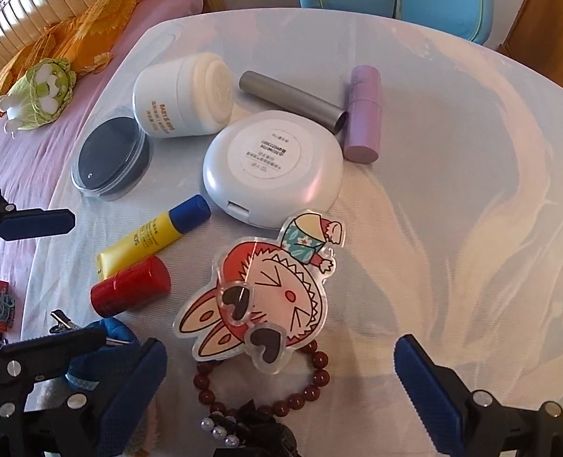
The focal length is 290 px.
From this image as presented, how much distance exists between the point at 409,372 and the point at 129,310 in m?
0.175

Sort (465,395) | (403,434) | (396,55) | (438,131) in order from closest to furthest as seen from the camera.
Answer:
(465,395)
(403,434)
(438,131)
(396,55)

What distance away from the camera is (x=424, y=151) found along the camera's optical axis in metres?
0.174

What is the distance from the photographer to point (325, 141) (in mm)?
159

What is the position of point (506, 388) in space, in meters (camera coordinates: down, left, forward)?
(0.098, -0.146, 0.121)

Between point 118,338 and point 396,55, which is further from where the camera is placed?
point 396,55

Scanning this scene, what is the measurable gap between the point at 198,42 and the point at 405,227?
0.261 m

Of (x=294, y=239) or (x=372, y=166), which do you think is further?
(x=372, y=166)

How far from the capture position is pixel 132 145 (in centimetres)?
18.7

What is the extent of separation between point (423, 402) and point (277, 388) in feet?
0.305

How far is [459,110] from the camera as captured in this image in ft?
0.589

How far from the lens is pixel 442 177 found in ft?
0.548

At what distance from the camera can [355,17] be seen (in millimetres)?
223

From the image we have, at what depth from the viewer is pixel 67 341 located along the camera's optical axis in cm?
9.2

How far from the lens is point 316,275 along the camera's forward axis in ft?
0.428

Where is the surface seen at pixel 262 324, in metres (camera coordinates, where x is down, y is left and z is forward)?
(0.043, 0.009, 0.123)

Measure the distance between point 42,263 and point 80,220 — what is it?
0.214 feet

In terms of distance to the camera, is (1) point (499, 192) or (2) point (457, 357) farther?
(1) point (499, 192)

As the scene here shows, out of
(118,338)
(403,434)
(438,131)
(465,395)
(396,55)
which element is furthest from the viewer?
(396,55)

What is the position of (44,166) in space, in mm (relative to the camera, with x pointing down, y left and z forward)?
(-186, 621, 556)

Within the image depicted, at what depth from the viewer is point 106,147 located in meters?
0.191

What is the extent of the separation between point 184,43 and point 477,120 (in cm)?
28.4

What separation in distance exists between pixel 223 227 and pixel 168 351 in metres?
0.087
